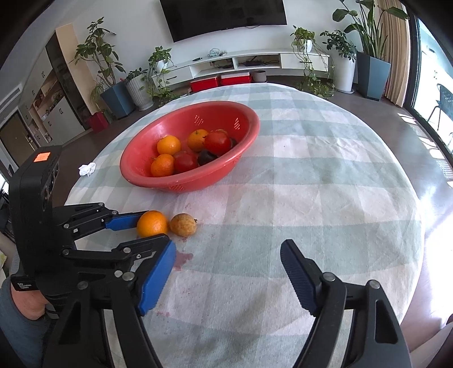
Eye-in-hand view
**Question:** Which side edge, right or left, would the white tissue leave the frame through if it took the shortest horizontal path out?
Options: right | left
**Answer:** left

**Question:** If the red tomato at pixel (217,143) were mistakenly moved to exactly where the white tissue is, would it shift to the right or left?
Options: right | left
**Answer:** left

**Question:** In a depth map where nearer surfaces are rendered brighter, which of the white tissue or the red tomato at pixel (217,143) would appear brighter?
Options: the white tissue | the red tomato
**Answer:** the red tomato

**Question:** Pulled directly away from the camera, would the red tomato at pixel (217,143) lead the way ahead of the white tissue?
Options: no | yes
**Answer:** no

